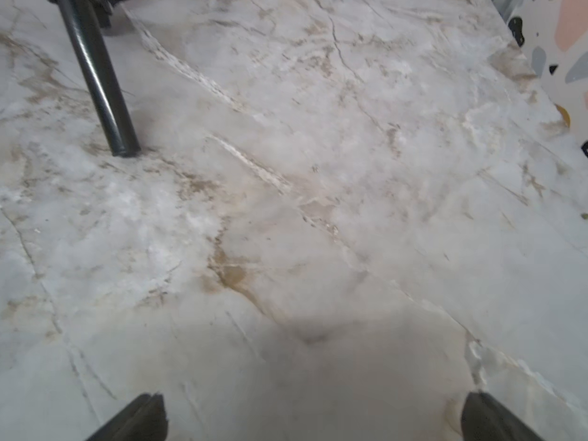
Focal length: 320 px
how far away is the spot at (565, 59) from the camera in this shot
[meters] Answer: 0.337 m
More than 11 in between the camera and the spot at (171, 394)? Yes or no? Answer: no
